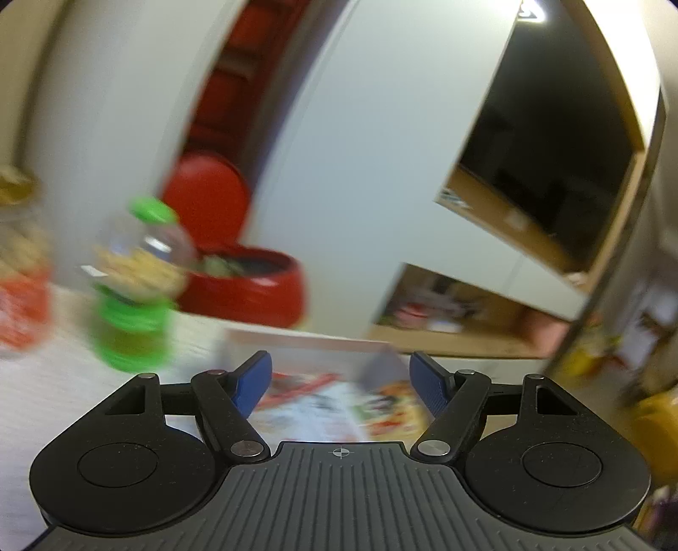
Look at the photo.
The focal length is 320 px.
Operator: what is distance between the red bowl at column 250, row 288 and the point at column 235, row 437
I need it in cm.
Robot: Around 39.2cm, point to point.
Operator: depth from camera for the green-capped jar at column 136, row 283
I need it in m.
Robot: Estimated at 0.210m.
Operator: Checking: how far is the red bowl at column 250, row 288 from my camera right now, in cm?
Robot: 44.0cm, roughly.
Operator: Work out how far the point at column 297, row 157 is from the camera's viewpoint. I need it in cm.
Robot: Looks like 62.8cm.
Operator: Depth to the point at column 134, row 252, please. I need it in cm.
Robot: I'd estimate 20.5cm.
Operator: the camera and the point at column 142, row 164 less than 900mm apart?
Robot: Yes
